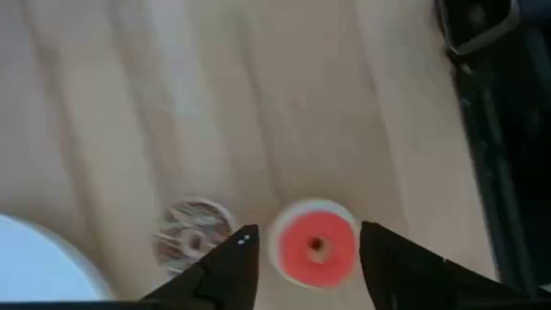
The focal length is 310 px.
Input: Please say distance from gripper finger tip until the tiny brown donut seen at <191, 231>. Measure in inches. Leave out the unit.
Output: 3.4
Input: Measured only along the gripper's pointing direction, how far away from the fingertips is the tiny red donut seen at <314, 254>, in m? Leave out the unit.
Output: 0.048
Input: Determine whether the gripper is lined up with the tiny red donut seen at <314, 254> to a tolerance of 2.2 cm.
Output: Nope
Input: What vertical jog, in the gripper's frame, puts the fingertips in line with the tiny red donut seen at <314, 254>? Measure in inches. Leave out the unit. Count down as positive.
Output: 1.7
